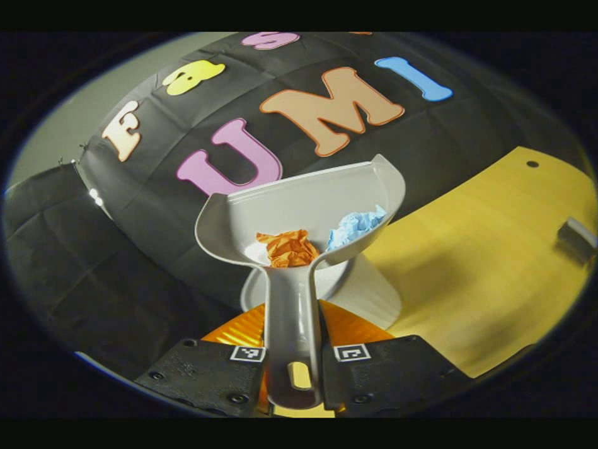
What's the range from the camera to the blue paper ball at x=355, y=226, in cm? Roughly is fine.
17 centimetres
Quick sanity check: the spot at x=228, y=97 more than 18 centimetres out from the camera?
yes
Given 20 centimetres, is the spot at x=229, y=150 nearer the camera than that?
no
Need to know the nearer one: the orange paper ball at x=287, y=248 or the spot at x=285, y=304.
the spot at x=285, y=304
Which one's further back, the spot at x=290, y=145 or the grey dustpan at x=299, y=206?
the spot at x=290, y=145
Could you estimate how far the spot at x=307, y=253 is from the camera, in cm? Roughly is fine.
18 centimetres
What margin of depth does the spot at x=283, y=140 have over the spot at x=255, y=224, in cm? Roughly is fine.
26 centimetres
